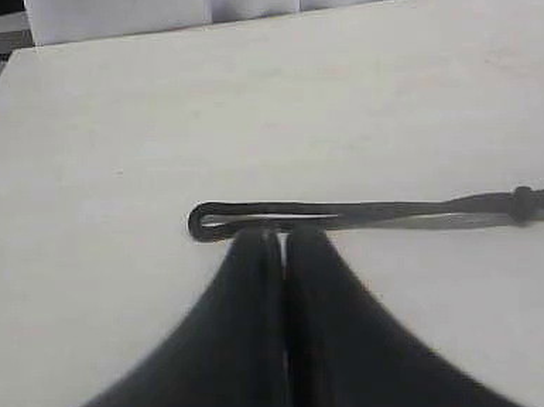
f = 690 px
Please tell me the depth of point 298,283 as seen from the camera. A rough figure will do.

Estimated at 10 cm.

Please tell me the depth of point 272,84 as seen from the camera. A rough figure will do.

Estimated at 55 cm.

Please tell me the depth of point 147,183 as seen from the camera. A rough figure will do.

Estimated at 47 cm.

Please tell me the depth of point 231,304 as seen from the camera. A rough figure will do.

Estimated at 9 cm.

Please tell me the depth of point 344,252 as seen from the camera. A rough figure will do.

Estimated at 40 cm.

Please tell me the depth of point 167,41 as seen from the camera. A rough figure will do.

Estimated at 64 cm.

